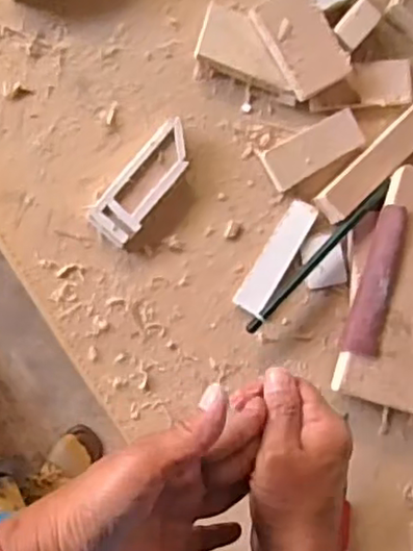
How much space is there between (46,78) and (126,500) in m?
0.290

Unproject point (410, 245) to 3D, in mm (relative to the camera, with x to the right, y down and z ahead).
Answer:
(130, -18, 467)

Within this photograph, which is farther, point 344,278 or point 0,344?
point 0,344

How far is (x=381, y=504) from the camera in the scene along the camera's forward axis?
0.476m

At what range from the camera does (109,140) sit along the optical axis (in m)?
0.457

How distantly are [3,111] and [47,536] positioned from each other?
11.03 inches

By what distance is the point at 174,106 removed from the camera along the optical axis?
1.542 ft

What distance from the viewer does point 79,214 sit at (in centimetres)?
44.6

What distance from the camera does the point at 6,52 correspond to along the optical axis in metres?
0.445

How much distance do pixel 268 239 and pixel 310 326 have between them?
0.066 meters

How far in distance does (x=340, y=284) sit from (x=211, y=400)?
210 mm

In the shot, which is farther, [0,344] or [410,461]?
[0,344]

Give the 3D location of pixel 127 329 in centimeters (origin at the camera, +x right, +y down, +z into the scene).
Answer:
(-5.3, 3.6, 44.5)

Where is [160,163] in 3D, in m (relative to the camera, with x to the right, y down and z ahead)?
(-0.031, -0.072, 0.453)

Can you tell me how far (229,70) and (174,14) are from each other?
5.5 cm

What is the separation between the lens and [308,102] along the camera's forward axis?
492mm

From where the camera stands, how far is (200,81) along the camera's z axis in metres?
0.475

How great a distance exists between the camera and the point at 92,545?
27.6cm

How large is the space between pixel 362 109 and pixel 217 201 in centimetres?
12.6

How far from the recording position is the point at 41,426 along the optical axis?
1.207 metres

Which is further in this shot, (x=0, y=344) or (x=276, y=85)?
(x=0, y=344)
